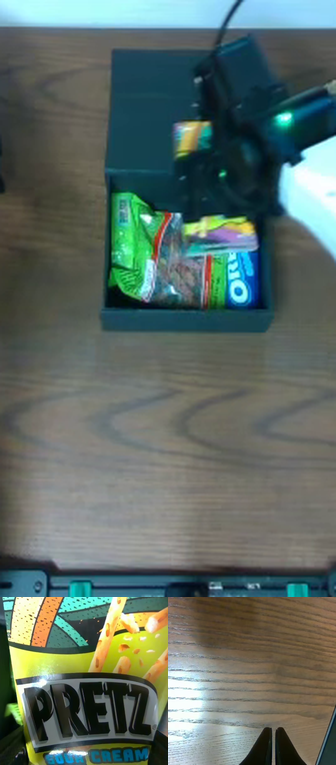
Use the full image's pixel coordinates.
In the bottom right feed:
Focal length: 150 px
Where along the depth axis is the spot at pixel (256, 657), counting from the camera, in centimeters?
14.7
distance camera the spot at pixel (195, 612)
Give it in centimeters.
12.2
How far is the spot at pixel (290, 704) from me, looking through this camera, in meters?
0.180
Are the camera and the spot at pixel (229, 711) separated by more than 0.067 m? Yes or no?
yes
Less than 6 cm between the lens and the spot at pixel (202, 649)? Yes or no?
no
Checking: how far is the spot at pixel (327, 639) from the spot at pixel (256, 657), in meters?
0.081
